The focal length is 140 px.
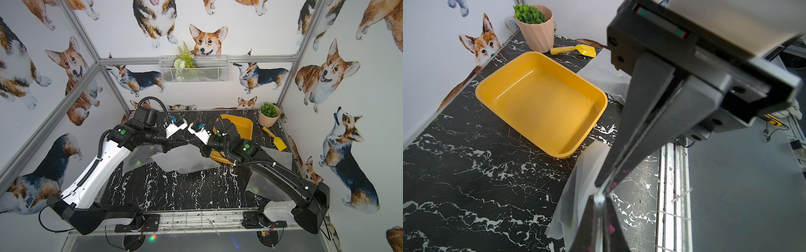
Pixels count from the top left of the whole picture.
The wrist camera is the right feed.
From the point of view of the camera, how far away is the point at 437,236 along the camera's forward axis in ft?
1.006

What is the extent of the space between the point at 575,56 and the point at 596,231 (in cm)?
64.5

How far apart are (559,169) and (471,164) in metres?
0.233

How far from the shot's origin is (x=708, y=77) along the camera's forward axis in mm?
67

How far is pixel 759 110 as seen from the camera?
7.9cm

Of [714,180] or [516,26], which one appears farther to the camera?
[516,26]

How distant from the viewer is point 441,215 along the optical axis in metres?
0.324

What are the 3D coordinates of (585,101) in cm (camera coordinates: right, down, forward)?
(-5.1, -7.0, 50.6)

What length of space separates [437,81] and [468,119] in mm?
142

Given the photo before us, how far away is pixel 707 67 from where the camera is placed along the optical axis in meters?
0.069

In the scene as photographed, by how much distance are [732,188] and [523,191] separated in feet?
2.005

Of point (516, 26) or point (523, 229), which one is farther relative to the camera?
point (516, 26)

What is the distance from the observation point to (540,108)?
0.475 meters

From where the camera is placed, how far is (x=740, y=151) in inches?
19.65

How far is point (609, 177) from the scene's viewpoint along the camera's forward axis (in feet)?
0.319

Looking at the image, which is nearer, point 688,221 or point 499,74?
point 688,221

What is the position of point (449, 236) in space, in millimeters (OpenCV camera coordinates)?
(-331, 235, 308)
